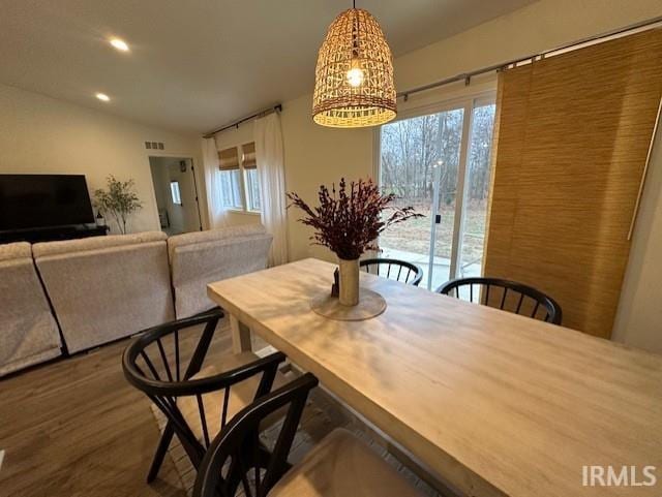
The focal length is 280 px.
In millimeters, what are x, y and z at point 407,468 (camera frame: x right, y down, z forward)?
(357, 1034, 1307)

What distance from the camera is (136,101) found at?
4.33 m

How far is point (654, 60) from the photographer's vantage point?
1.42 metres

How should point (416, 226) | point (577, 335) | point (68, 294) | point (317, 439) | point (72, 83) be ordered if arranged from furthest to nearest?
point (72, 83) → point (416, 226) → point (68, 294) → point (317, 439) → point (577, 335)

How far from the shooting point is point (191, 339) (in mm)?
2375

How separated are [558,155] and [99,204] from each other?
21.1ft

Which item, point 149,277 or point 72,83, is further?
point 72,83

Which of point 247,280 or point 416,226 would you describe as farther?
point 416,226

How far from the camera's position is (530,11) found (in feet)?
5.84

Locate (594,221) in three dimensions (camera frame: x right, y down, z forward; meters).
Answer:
(1.58, -0.16, 1.67)

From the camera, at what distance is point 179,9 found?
2.24 meters

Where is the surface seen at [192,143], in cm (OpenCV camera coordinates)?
(-310, -237, 626)

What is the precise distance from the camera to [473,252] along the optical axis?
2.40 m

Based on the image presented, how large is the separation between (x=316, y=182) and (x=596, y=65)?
271 cm

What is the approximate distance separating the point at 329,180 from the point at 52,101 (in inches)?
188

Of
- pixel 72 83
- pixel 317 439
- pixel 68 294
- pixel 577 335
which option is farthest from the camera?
pixel 72 83

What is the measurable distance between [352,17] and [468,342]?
125cm

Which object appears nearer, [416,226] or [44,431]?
[44,431]

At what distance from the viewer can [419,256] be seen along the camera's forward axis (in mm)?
2807

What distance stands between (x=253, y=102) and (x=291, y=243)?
6.94ft

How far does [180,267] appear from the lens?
2.33 meters

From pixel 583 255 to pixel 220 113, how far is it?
5002 millimetres

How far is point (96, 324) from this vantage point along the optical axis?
2.19 m
